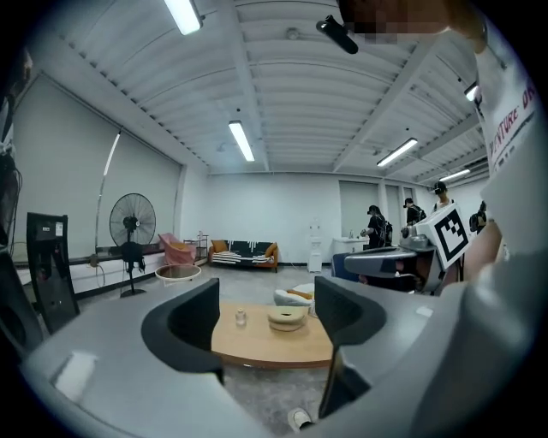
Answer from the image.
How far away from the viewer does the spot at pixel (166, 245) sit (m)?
Around 2.01 m.
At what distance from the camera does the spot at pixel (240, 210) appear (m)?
Around 3.79 m.
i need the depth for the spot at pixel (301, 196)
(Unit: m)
Around 3.75 m.
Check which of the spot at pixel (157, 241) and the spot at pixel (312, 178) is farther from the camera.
The spot at pixel (312, 178).
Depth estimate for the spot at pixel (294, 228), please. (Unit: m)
Around 3.65 m.
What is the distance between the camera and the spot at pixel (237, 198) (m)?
Around 3.83 m.
